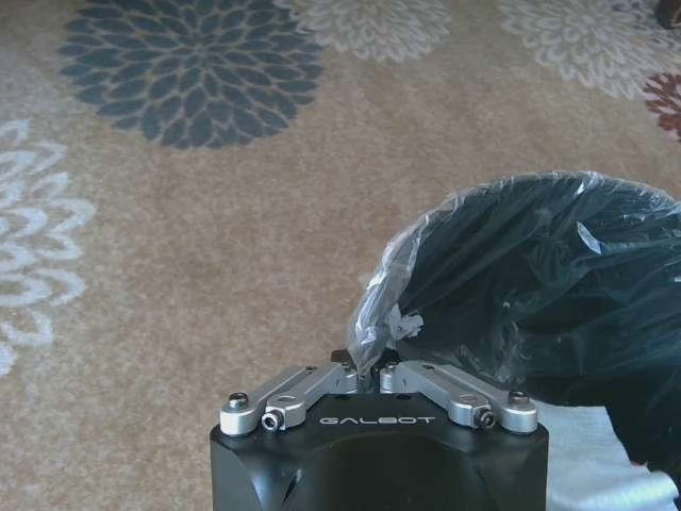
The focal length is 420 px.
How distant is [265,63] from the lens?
0.649 meters

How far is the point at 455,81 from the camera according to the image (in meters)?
0.721

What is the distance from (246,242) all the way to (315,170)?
0.146 m

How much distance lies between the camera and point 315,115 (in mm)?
625

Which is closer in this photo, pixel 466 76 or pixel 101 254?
pixel 101 254

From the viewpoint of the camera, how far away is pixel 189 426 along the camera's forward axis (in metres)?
0.422

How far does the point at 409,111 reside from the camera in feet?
2.191

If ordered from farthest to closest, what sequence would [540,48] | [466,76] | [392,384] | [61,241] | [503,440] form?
[540,48] > [466,76] > [61,241] > [392,384] > [503,440]

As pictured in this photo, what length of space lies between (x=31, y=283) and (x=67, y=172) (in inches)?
5.74

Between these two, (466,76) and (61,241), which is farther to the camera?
(466,76)

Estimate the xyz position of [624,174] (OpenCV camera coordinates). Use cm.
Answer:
(48.2, -15.0, 71.2)

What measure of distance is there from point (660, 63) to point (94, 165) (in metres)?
1.078

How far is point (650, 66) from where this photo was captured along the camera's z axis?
86.0 centimetres

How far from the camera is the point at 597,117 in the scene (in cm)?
75.6

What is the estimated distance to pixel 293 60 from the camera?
664 mm

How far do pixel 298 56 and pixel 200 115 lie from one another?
198 millimetres

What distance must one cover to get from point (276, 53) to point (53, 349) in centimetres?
51.8

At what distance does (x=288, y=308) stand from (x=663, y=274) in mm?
360

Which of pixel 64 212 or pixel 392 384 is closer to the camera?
pixel 392 384

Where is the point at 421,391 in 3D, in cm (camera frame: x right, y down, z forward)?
(2.7, 4.4, 14.3)

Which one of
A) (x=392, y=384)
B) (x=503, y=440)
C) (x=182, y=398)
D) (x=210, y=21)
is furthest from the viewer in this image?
(x=210, y=21)

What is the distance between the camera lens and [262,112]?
60.8 cm

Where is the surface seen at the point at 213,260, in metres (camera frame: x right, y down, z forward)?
(-0.154, -0.002, 0.500)
